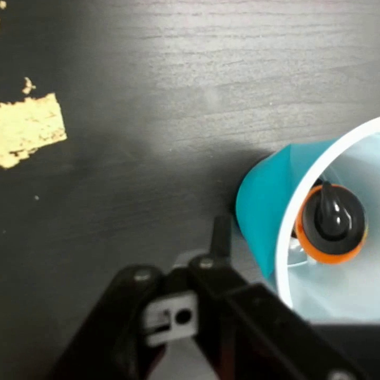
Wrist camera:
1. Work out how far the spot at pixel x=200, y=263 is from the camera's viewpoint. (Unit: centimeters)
12.0 centimeters.
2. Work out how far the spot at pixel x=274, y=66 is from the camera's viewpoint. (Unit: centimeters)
22.6 centimeters.
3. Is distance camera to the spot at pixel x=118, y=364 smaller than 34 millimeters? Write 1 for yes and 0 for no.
0
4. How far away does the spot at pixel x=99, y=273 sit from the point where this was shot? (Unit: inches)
8.9 inches.
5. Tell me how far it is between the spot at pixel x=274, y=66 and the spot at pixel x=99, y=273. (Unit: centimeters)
15.7 centimeters.
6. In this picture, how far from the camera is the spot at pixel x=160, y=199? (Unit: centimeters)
22.6 centimeters.
